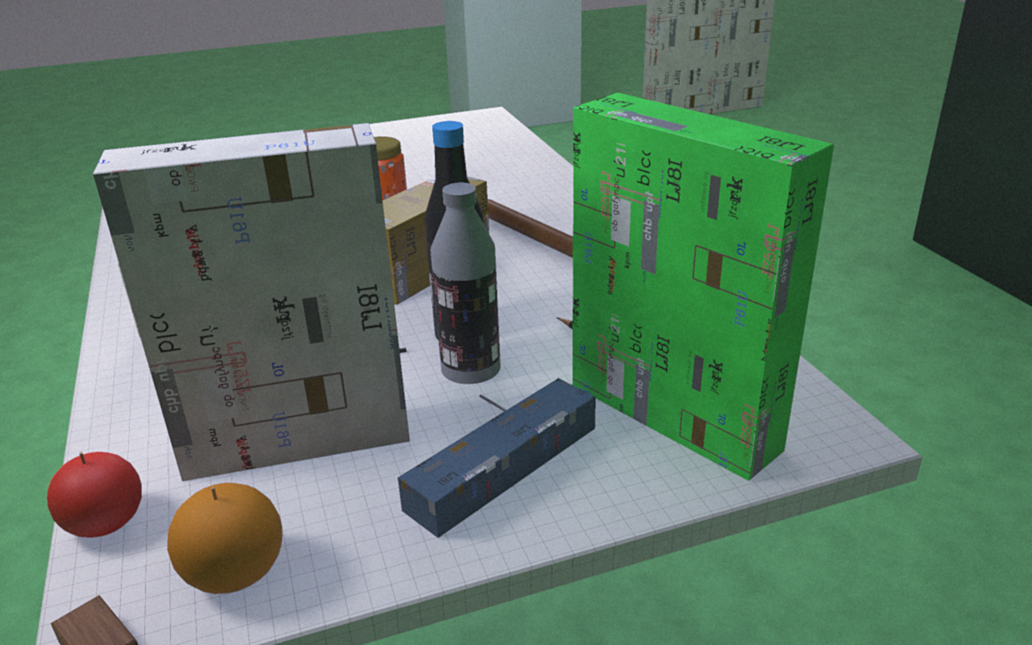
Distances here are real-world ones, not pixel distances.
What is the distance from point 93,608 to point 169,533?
6.9 cm

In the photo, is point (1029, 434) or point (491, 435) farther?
point (1029, 434)

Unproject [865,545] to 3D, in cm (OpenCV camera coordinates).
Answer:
(60.0, 38.3, 149.6)

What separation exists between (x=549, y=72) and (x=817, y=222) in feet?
9.632

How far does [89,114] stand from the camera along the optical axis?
386.2 cm

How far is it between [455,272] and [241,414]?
0.740ft

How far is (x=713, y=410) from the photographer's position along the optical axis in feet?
2.387

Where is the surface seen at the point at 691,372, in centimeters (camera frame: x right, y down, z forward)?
(14.7, 4.2, 72.9)

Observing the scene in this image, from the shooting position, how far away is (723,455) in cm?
73.8

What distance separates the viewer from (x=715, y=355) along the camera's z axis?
0.703m

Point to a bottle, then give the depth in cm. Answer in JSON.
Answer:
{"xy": [465, 290], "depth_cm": 81.1}

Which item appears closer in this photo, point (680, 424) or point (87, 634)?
point (87, 634)

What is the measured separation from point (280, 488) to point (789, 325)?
0.439 metres

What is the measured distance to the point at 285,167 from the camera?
0.638 meters

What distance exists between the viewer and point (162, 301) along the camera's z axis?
2.183 ft

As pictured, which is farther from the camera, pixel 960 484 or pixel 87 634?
pixel 960 484

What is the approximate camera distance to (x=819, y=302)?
2224mm

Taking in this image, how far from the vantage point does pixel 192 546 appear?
1.966ft
